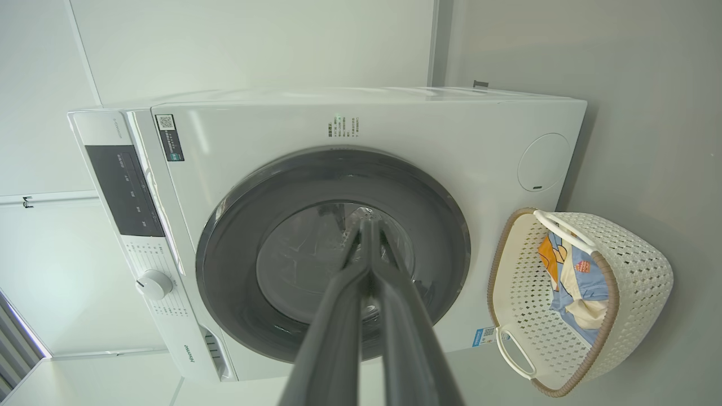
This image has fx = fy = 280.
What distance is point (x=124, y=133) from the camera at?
~0.35 m
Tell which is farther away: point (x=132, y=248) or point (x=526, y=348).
point (x=526, y=348)
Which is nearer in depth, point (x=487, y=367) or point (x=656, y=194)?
point (x=656, y=194)
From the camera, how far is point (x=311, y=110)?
~0.38 m
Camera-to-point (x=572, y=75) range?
~0.49 m
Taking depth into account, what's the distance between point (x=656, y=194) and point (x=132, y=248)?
~0.79 m
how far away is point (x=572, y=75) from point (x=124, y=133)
~0.72 m
